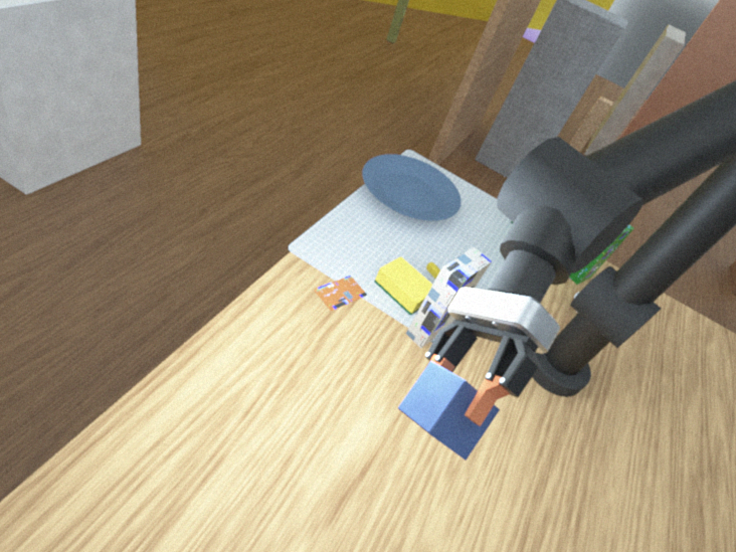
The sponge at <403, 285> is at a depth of 90.5 centimeters.
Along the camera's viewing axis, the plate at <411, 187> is 119.5 centimeters out.
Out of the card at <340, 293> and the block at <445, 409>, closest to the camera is the block.
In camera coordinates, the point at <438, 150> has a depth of 255.2 centimeters.
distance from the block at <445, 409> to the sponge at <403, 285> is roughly 52.1 centimeters
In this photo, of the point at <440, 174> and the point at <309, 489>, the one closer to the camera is the point at <309, 489>.
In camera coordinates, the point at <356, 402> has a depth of 75.7 centimeters.
